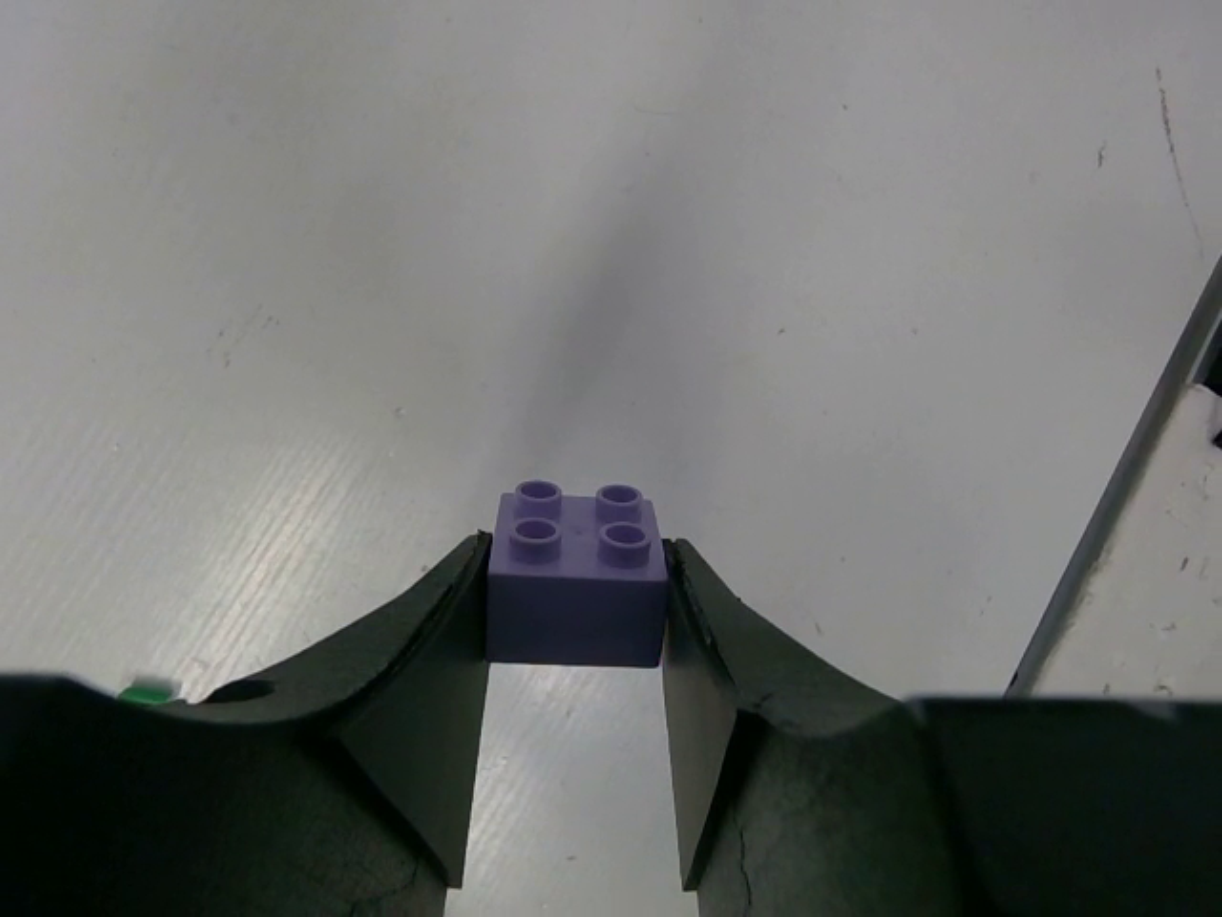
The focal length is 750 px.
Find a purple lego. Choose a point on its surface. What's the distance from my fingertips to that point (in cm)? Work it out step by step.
Where the fingertips would meet: at (578, 552), depth ≈ 14.9 cm
Purple lego: at (579, 564), depth ≈ 12.6 cm
Ahead = object depth − fingertip depth = 12.6 − 14.9 = -2.3 cm
Right of the fingertips ≈ 0.1 cm
Down from the fingertips ≈ -0.1 cm
Total distance = √(ahead² + right² + down²) = √((-2.3)² + 0.1² + (-0.1)²) = 2.3 cm
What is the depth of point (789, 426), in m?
0.335
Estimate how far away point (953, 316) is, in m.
0.352
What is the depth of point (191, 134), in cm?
27.4
